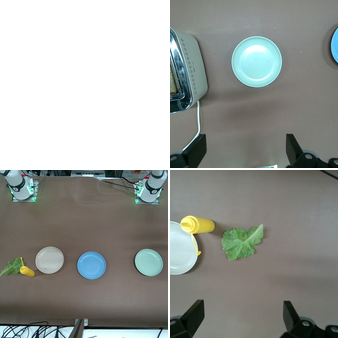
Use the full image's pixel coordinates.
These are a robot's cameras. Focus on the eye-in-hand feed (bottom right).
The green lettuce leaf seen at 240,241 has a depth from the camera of 47.5cm.
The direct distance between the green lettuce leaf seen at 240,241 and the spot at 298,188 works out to 26.4cm.
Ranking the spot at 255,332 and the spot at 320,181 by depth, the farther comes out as the spot at 255,332.
